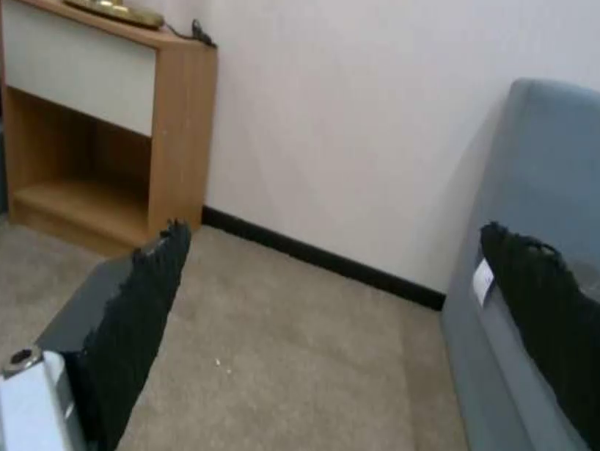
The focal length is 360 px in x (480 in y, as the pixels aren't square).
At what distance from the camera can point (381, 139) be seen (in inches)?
42.24

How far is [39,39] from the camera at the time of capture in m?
0.823

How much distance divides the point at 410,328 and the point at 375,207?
0.965ft

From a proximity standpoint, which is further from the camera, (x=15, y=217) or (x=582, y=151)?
(x=15, y=217)

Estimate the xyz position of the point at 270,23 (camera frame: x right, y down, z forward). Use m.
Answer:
(-0.085, -0.443, 1.063)

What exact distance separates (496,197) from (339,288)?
47.7cm

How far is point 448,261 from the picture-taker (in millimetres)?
1112

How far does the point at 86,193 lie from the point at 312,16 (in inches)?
29.39

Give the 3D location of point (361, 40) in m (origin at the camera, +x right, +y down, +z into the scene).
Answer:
(0.177, -0.395, 1.027)

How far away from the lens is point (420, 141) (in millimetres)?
1053

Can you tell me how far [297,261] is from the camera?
1.175 meters

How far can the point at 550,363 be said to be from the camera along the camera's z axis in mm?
88

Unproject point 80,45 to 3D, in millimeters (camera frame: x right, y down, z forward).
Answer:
(-486, -298, 810)

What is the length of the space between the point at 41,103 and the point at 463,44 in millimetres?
1140

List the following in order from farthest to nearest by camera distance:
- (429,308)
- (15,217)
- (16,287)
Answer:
(429,308) → (15,217) → (16,287)

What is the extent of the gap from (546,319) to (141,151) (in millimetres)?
1235

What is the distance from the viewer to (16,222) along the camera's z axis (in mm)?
959

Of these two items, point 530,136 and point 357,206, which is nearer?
point 530,136

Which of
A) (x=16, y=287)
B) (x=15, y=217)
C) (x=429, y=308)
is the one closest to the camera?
(x=16, y=287)

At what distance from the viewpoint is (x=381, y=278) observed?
45.37 inches

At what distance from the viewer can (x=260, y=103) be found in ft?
3.661

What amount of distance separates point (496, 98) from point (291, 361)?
0.781m

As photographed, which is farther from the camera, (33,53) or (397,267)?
(397,267)
